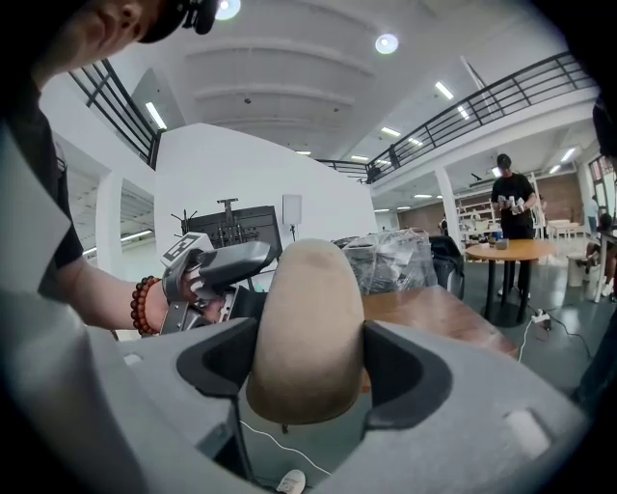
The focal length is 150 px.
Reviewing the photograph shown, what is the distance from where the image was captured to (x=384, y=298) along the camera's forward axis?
698 mm

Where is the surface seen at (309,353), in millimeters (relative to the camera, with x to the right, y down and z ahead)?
(0, 54, 66)

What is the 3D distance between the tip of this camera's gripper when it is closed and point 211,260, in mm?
103

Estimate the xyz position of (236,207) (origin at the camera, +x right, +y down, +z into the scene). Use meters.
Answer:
(-0.956, -0.539, 1.747)

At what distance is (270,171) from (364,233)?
1.93 metres

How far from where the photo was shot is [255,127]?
4188mm

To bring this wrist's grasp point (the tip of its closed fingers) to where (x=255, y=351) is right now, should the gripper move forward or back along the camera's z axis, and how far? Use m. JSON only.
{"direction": "back", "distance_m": 0.032}

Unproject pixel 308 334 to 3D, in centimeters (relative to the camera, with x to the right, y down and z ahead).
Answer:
(-0.1, 4.5, 7.0)

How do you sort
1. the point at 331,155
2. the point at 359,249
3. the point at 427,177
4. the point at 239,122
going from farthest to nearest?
the point at 331,155
the point at 239,122
the point at 427,177
the point at 359,249

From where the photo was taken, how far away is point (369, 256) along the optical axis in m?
0.90

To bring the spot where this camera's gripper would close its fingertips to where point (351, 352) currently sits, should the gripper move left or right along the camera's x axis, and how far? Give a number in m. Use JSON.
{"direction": "right", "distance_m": 0.030}

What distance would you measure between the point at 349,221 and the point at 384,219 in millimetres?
4642

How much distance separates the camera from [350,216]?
248.1 centimetres

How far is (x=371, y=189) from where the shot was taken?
14.833 ft

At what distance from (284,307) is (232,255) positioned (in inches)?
3.05

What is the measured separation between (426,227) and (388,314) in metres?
6.69

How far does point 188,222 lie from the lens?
4.256 ft

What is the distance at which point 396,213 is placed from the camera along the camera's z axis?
21.165ft

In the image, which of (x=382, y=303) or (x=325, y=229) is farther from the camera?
(x=325, y=229)

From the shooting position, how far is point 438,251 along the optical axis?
131.5 centimetres

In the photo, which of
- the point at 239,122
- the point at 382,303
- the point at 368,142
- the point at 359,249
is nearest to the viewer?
the point at 382,303

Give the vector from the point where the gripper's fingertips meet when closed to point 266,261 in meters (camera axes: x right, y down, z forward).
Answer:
(-0.030, -0.042, 0.015)

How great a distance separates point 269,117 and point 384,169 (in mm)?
4363

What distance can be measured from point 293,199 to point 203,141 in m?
1.78

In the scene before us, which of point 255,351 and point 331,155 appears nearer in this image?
point 255,351

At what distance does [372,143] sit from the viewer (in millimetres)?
5145
